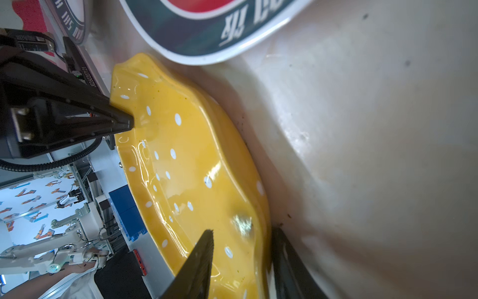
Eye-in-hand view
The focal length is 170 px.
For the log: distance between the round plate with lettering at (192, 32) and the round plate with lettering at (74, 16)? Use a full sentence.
The segment joining the round plate with lettering at (192, 32) and the round plate with lettering at (74, 16) has a length of 9.3 inches.
